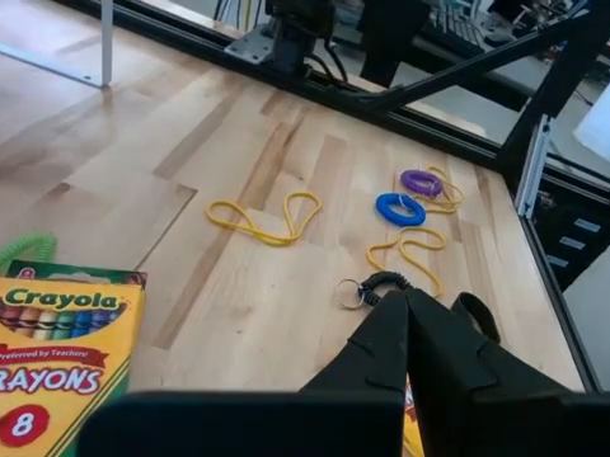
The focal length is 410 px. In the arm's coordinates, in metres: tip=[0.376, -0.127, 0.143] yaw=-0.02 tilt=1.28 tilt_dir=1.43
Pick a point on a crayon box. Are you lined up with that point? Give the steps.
Crayon box: at (38, 370)
Going straight down, the gripper lands: below the picture
Offset right in the picture ≈ -0.125 m
Offset up in the picture ≈ 0.040 m
Picture right, in the arm's axes = (cos(yaw), sin(yaw)) = (cos(-0.02), sin(-0.02)) = (1.000, -0.020)
Picture up, in the arm's axes = (-sin(yaw), cos(yaw)) = (0.020, 1.000)
Move = offset right × picture right + offset up × picture up = -0.125 × (1.000, -0.020) + 0.040 × (0.020, 1.000) = (-0.124, 0.043) m
Goal = tip + move = (0.376, -0.127) + (-0.124, 0.043) = (0.252, -0.084) m
Distance to move = √((-0.124)² + 0.043²) = 0.131 m
Lined up (within 0.02 m)? 0.131 ≥ 0.02, so no
